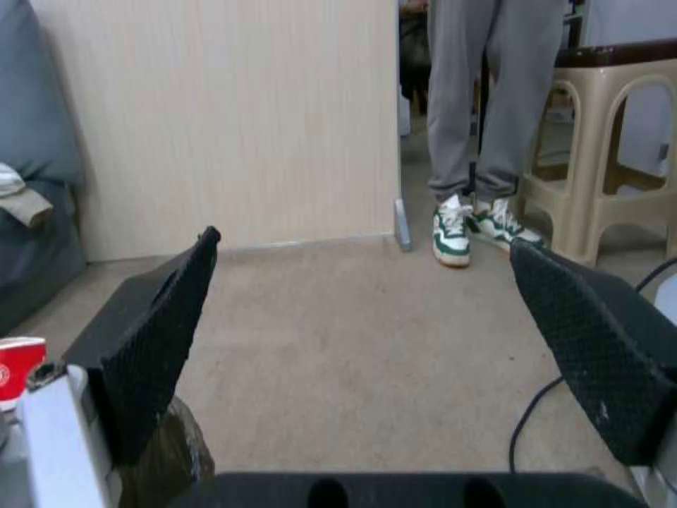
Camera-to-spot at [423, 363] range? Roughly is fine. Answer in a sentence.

The depth is 728 mm.

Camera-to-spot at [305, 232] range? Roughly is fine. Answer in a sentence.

The depth is 1262 mm.

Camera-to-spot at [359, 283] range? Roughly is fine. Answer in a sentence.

The depth is 1017 mm.

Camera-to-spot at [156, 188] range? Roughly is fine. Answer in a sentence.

The depth is 1214 mm.

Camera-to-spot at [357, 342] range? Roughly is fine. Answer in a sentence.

The depth is 805 mm.

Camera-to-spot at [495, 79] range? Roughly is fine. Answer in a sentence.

The depth is 956 mm.

